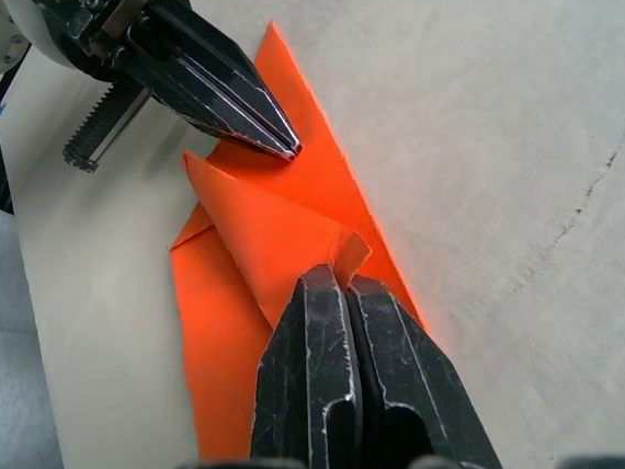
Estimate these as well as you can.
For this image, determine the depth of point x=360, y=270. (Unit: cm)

About 11.4cm.

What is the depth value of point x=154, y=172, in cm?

That's 18.9cm.

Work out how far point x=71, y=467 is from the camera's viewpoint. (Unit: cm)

Around 16.3cm.

